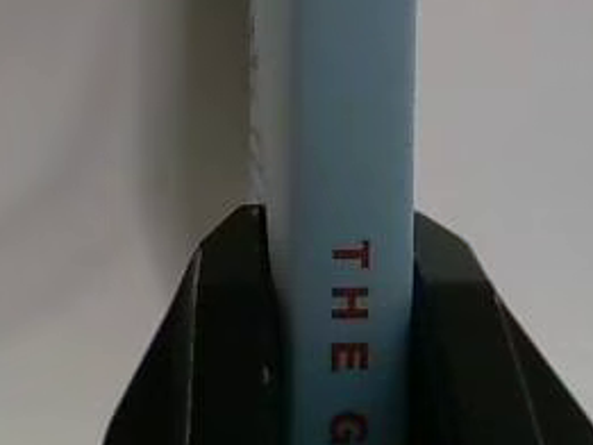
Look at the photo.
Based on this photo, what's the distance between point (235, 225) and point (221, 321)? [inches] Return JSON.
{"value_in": 0.7}
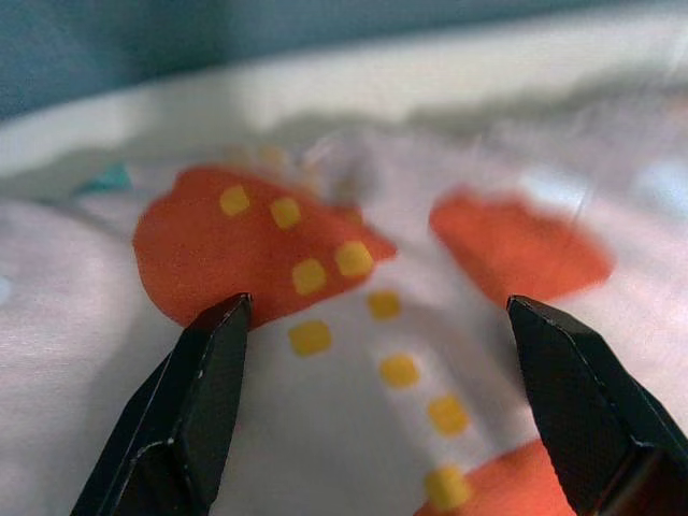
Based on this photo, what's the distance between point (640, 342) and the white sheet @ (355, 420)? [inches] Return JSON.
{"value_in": 3.2}
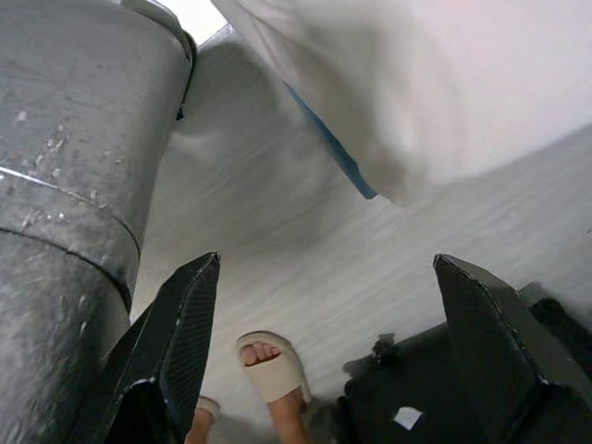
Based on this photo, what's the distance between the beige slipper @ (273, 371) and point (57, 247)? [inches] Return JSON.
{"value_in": 26.2}
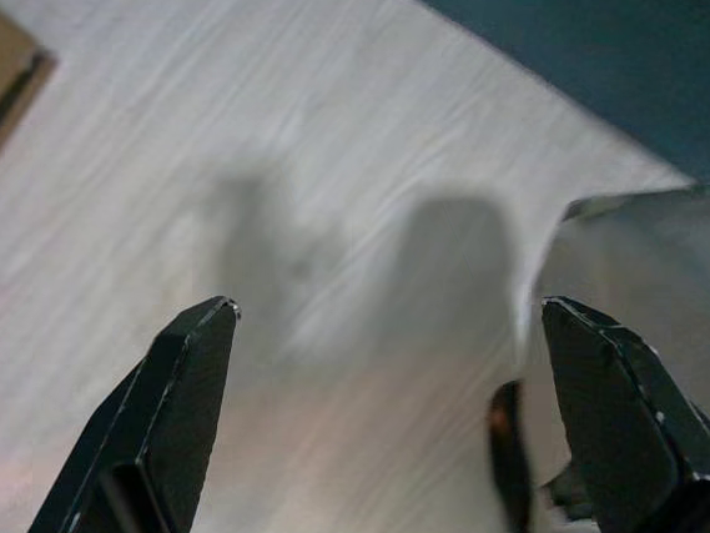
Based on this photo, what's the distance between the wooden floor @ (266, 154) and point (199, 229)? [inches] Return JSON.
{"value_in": 3.8}
